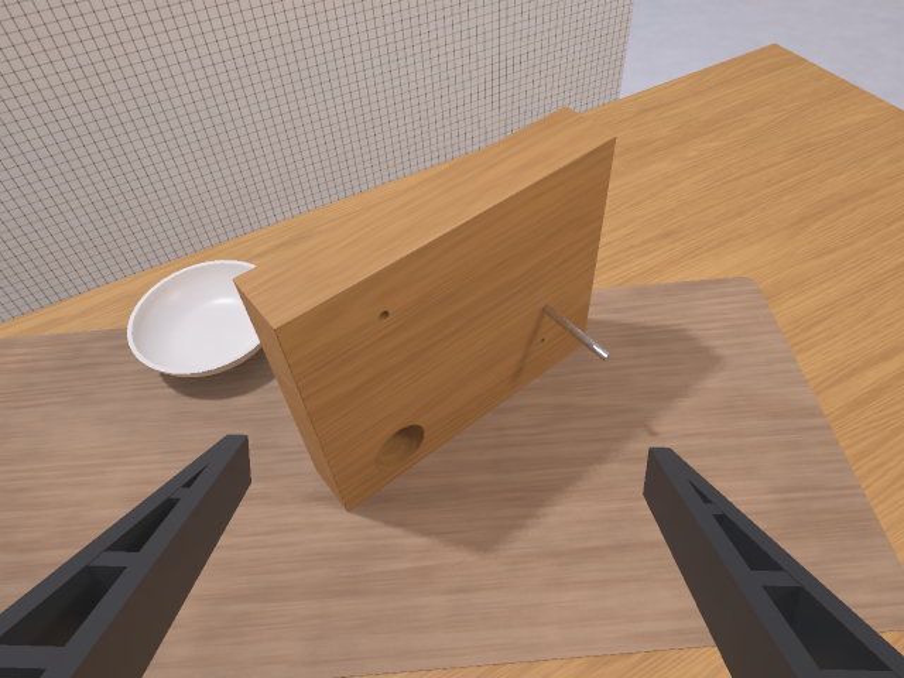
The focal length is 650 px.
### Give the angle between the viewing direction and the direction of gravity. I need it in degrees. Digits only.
40

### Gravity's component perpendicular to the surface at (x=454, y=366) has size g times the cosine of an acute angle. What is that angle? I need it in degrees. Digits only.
90

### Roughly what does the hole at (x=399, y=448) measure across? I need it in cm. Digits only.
3.5

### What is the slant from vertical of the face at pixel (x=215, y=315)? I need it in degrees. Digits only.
90

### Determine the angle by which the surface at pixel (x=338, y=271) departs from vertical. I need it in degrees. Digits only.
90

